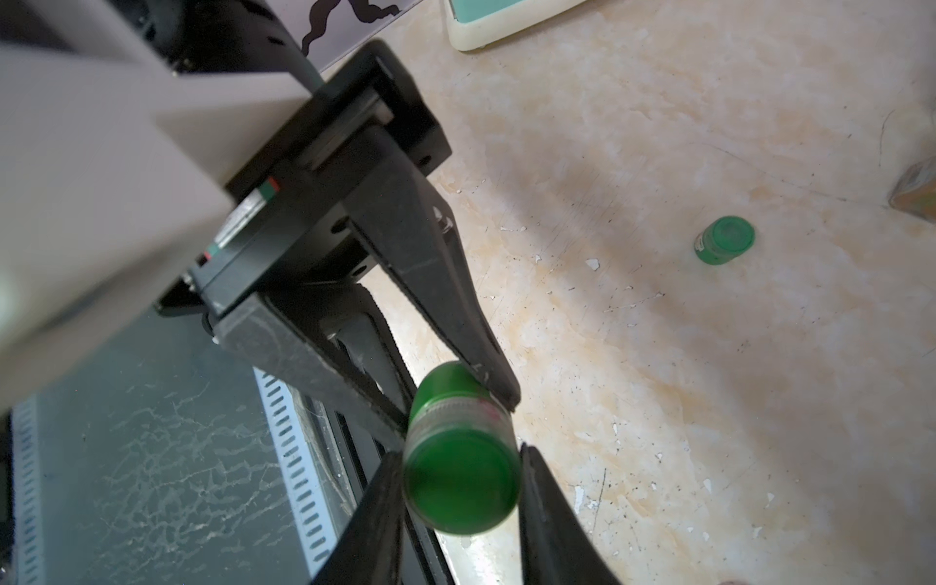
### How far left or right, up or down, and forward or back must the fingertips move to reach the green jar near (459, 452)? Answer in a sentence.
Measured from the fingertips in the gripper frame, the green jar near (459, 452) lies 0.0 centimetres right, 1.2 centimetres up and 0.4 centimetres back.

